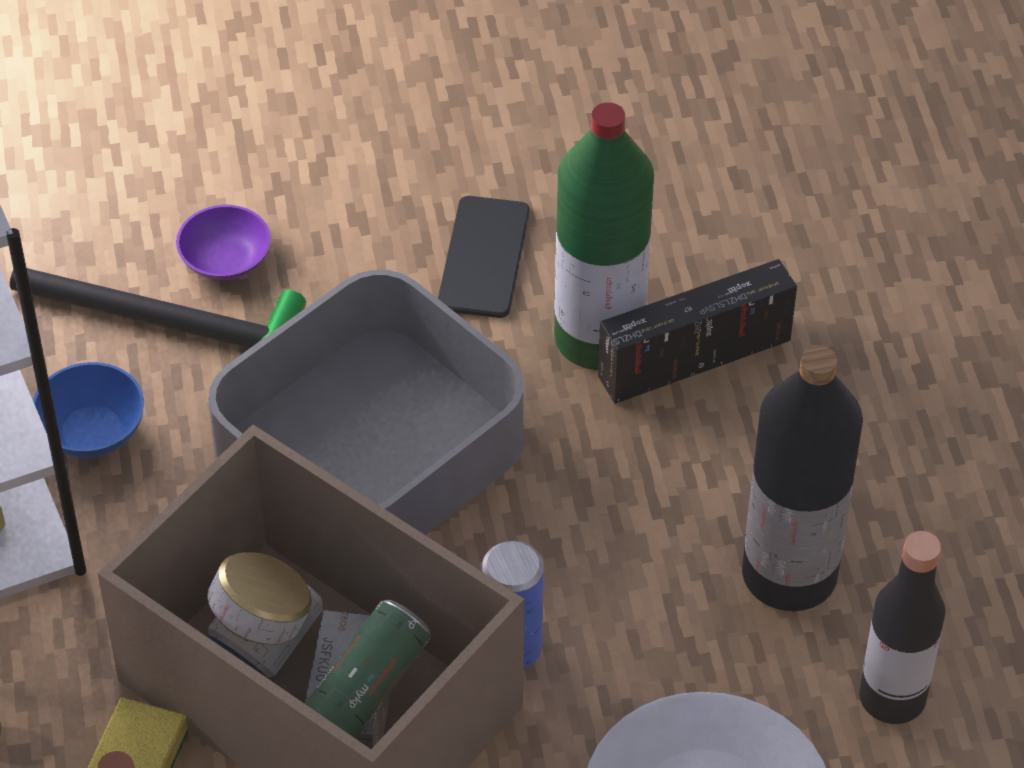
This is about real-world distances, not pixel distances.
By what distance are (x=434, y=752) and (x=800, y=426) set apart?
0.412 metres

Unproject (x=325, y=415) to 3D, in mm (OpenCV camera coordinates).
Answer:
(-177, 30, 2775)

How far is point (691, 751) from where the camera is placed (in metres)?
2.547

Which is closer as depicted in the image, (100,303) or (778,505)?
(778,505)

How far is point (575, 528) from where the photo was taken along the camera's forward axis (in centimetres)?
269.8

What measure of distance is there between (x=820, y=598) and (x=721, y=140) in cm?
57.5

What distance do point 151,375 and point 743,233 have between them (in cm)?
60.7

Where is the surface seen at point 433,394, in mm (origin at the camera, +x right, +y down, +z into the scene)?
(-75, 10, 2790)

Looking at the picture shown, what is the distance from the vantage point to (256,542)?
8.738ft

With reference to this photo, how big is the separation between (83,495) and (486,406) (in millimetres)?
389

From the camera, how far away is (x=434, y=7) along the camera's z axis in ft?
10.226

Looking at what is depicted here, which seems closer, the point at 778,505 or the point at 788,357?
the point at 778,505

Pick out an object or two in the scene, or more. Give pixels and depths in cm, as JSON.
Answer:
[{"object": "bottle", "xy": [600, 233], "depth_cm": 265.6}]

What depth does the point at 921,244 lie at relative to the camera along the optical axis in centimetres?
291.3

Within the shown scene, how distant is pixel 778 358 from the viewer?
2.823 metres

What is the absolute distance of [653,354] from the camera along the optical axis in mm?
2753

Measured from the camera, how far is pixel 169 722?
2.536 metres
